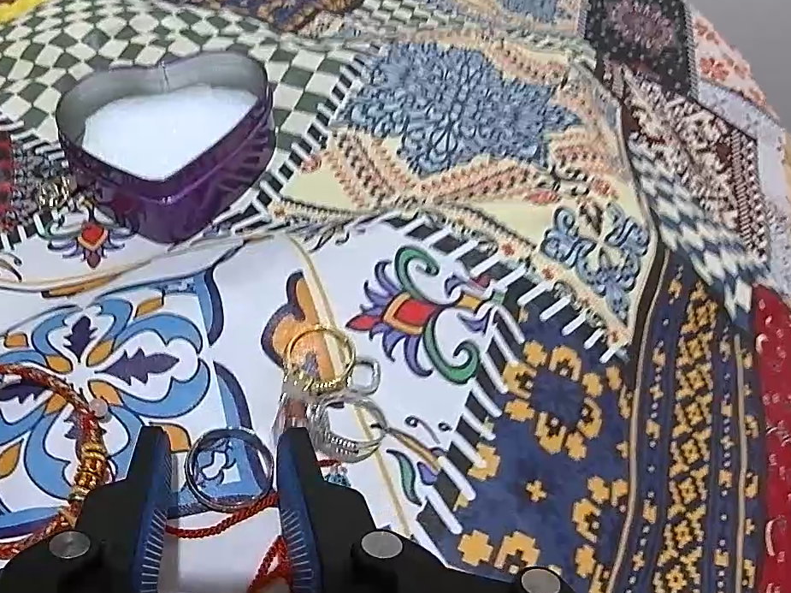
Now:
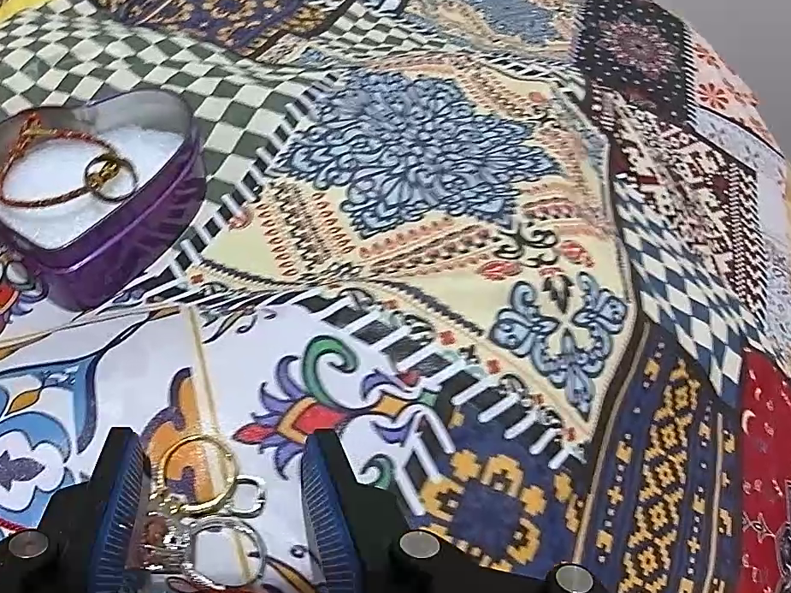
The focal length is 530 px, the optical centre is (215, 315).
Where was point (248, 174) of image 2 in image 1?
[312, 126]
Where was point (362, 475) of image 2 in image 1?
[454, 357]
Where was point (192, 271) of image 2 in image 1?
[274, 207]
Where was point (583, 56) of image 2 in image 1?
[591, 34]
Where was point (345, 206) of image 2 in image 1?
[401, 153]
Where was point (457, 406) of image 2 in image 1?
[522, 306]
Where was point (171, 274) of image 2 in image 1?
[254, 209]
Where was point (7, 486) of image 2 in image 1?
[143, 380]
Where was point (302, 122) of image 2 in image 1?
[355, 83]
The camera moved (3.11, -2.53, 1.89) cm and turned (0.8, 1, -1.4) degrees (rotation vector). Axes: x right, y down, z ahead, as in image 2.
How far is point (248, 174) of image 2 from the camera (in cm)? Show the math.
Match in image 1: (312, 126)
Lens distortion: too large to triangulate
Depth by eye ≈ 23.0 cm
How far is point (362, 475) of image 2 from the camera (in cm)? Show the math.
Match in image 1: (454, 357)
Lens distortion: too large to triangulate
Depth by eye ≈ 13.0 cm
